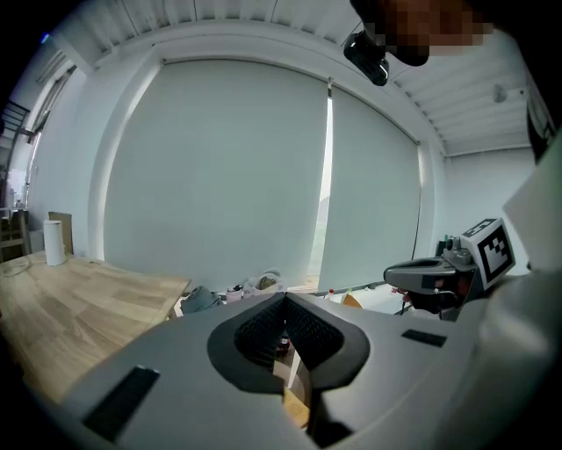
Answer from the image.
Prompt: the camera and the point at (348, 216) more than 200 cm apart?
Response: No

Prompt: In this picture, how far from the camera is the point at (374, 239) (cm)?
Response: About 116.8 cm

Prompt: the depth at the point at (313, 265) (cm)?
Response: About 108.0 cm

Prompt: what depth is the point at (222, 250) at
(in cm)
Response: About 85.6 cm

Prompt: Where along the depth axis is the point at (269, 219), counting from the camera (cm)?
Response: About 91.8 cm

